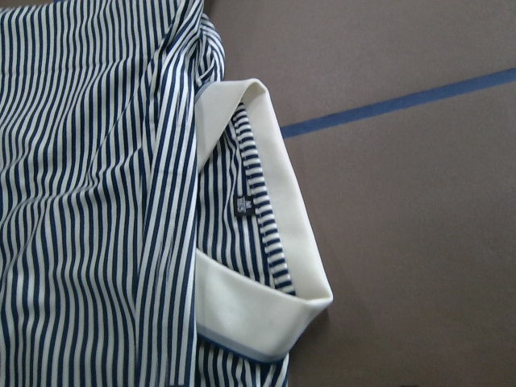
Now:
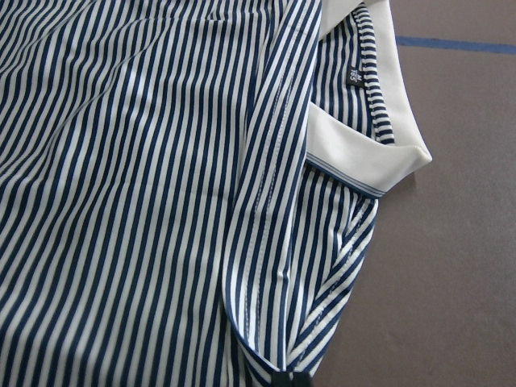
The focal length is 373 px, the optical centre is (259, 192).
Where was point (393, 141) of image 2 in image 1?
[290, 283]
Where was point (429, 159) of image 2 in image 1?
[329, 301]
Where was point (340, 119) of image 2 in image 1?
[234, 265]
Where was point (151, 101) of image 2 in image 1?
[45, 303]
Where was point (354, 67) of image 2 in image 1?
[240, 194]
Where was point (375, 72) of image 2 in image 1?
[265, 193]
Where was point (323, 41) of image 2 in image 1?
[209, 162]
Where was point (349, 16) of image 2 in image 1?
[229, 125]
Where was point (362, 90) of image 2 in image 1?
[254, 218]
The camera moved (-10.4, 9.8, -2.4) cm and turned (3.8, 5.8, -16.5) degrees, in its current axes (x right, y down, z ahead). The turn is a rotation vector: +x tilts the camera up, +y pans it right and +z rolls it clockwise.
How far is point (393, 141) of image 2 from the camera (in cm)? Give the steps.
In image 1: (290, 283)
Lens distortion: small
With the camera's turn undone = (290, 283) rotated by (-3.8, -5.8, 16.5) degrees = (222, 309)
Disparity in x = 222 - 393 = -171 px
Pixels from centre = 222 - 259 = -37 px
Depth = (focal length × move right - pixels from centre × move ahead) / disparity = (373 × (-10.4) - (-37) × (-2.4)) / (-171) = (-3879.2 - 88.8) / (-171) = -3968 / (-171) = 23.2 cm
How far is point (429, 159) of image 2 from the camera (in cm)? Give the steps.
In image 1: (329, 301)
Lens distortion: small
With the camera's turn undone = (329, 301) rotated by (-3.8, -5.8, 16.5) degrees = (255, 337)
Disparity in y = 337 - 159 = 178 px
Pixels from centre = 337 - 192 = 145 px
Depth = (focal length × move down - pixels from centre × move ahead) / disparity = (373 × 9.8 - 145 × (-2.4)) / 178 = (3655.4 - (-348)) / 178 = 4003.4 / 178 = 22.5 cm
